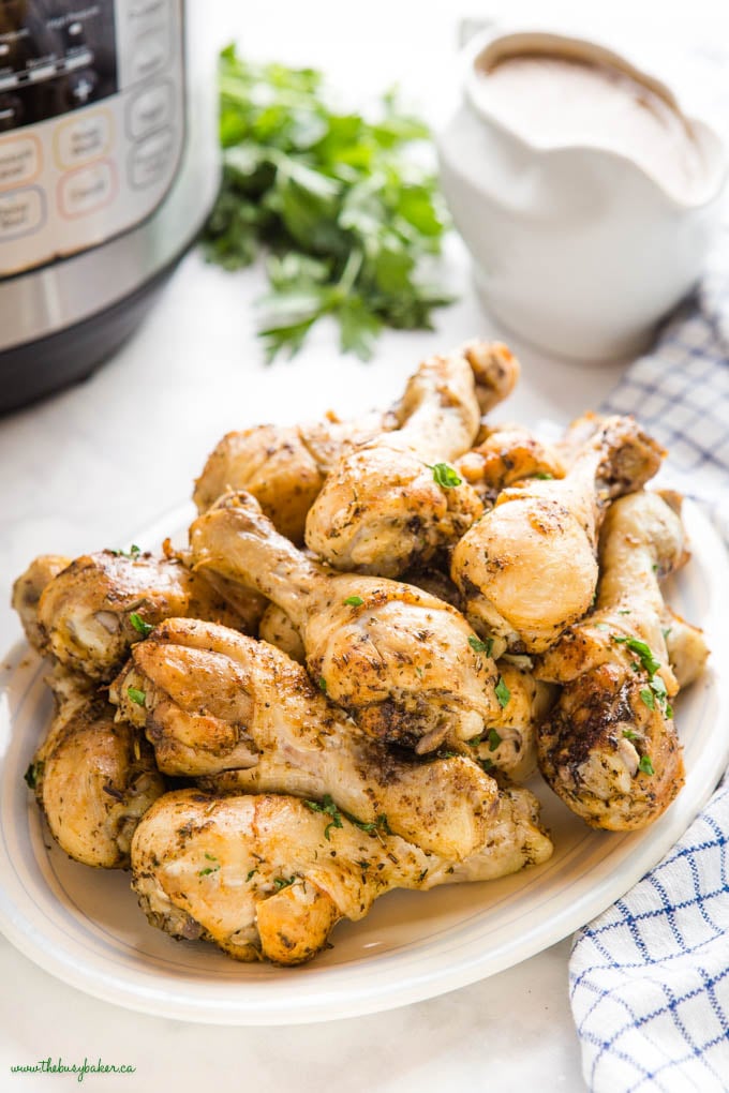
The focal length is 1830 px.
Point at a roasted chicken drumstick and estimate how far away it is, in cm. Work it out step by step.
Pixel: (293, 868)
Endpoints: (135, 878), (549, 852)
Apparent size = √((549 - 135)² + (878 - 852)²) = 415 px
True size ≈ 11.0 cm
Distance from the camera = focal length × true size / apparent size = 1830 × 11.0 / 415 = 48.5 cm
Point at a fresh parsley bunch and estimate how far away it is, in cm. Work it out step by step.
Pixel: (324, 208)
Endpoints: (232, 46), (389, 326)
Apparent size = √((389 - 232)² + (326 - 46)²) = 321 px
True size ≈ 14.2 cm
Distance from the camera = focal length × true size / apparent size = 1830 × 14.2 / 321 = 81.0 cm
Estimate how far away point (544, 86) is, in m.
0.728
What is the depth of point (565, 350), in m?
0.766
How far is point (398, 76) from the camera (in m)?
0.946
